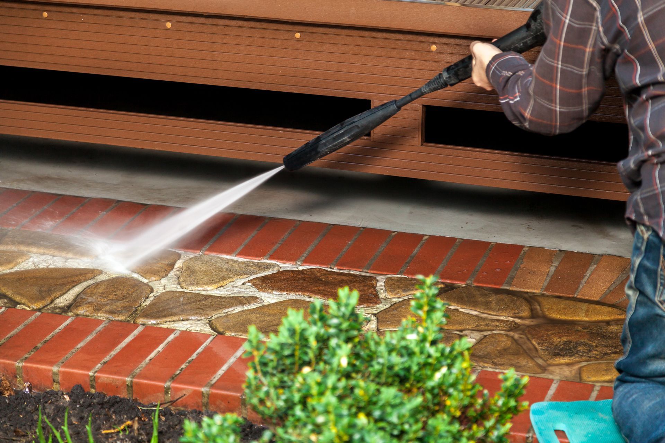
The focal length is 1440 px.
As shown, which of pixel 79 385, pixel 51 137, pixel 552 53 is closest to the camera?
pixel 552 53

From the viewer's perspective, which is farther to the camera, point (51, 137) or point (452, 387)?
point (51, 137)

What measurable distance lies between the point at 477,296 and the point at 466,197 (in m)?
2.04

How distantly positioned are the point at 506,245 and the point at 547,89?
287 centimetres

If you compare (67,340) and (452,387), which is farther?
(67,340)

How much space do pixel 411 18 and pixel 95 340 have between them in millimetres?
1838

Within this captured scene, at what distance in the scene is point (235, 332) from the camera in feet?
15.7

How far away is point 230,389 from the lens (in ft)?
13.4

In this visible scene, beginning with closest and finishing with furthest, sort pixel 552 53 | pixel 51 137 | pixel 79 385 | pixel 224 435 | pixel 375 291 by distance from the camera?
1. pixel 224 435
2. pixel 552 53
3. pixel 79 385
4. pixel 375 291
5. pixel 51 137

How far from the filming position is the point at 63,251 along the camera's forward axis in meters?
6.07

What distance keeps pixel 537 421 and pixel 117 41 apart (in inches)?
127

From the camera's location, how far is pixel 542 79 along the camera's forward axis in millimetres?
3221

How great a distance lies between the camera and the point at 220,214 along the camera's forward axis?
6.79 m

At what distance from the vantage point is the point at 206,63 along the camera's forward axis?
6.23 m

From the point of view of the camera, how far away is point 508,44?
14.8 ft

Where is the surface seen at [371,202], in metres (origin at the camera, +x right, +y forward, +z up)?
(0.19, 7.08, 0.09)

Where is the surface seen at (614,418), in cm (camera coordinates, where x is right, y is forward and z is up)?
(68, 349, -48)

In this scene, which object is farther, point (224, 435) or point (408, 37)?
point (408, 37)

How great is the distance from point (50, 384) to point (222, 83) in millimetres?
2181

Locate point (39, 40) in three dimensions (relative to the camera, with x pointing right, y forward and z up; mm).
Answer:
(-1329, 6520, 821)

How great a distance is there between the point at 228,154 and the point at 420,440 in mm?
4050

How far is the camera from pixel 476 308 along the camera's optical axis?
5086mm

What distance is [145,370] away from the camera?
4.32 m
